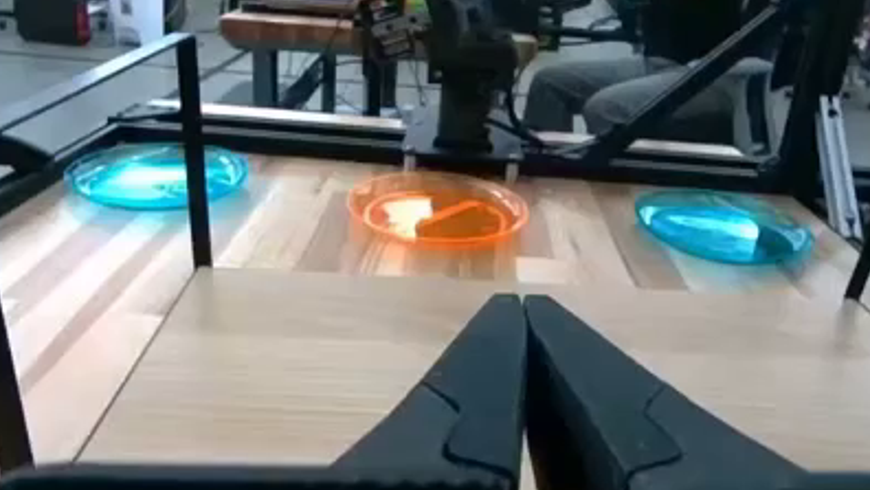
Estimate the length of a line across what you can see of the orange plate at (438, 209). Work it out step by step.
True size ≈ 16.6 cm
Edges: (349, 202), (526, 218)
Size in pixels = √((526 − 349)² + (218 − 202)²) = 178 px
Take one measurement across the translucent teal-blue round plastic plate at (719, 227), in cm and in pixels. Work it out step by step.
True size ≈ 16.0 cm
Edges: (638, 219), (811, 236)
Size in pixels = √((811 − 638)² + (236 − 219)²) = 174 px
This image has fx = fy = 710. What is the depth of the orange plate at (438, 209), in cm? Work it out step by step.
Distance from the camera = focal length × true size / size in pixels = 710 × 16.6 / 178 = 66.2 cm
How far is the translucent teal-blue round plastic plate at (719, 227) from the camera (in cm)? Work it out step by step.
Distance from the camera = focal length × true size / size in pixels = 710 × 16.0 / 174 = 65.3 cm
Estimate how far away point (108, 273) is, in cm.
50.3
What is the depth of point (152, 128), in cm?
77.0
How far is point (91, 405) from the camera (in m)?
0.368
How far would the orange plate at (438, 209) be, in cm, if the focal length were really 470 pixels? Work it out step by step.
Distance from the camera = focal length × true size / size in pixels = 470 × 16.6 / 178 = 43.8 cm
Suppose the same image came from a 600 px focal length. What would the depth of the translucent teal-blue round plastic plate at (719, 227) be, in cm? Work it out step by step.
Distance from the camera = focal length × true size / size in pixels = 600 × 16.0 / 174 = 55.2 cm
